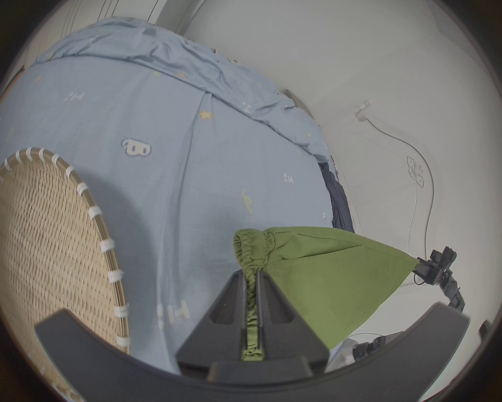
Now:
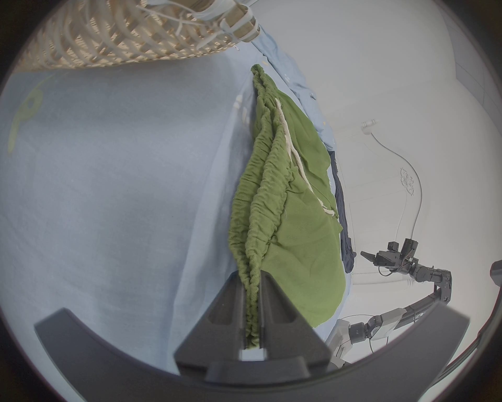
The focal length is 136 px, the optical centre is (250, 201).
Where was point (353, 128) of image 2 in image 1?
[346, 116]
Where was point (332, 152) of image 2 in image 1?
[325, 164]
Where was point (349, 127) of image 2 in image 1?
[341, 115]
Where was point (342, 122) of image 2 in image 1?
[333, 111]
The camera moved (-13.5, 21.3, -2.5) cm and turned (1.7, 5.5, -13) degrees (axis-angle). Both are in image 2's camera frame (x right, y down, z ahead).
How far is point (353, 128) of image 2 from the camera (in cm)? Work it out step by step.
In image 1: (346, 116)
Lens distortion: too large to triangulate
Depth by eye ≈ 107.7 cm
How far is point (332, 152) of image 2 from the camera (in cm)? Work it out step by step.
In image 1: (325, 164)
Lens distortion: too large to triangulate
Depth by eye ≈ 73.8 cm
